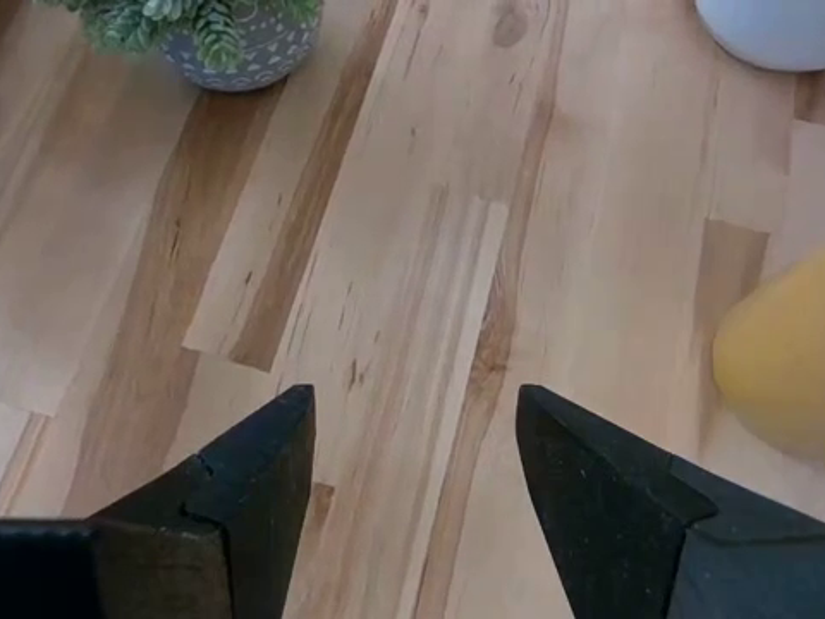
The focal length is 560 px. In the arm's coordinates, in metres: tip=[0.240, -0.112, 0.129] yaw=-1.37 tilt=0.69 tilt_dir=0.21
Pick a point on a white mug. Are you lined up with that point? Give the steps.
White mug: at (788, 35)
Going straight down, the gripper lands at: (400, 465)
Gap right in the picture ≈ 0.195 m
Gap up in the picture ≈ 0.203 m
Picture right, in the arm's axes = (cos(yaw), sin(yaw)) = (cos(-1.37), sin(-1.37)) = (0.199, -0.980)
Picture up, in the arm's axes = (-sin(yaw), cos(yaw)) = (0.980, 0.199)
Move = gap right × picture right + gap up × picture up = 0.195 × (0.199, -0.980) + 0.203 × (0.980, 0.199) = (0.238, -0.151) m
Target = tip + move = (0.240, -0.112) + (0.238, -0.151) = (0.478, -0.263) m
Length of the move = √(0.238² + (-0.151)²) = 0.282 m
Lined up (within 0.02 m)? 0.282 ≥ 0.02, so no
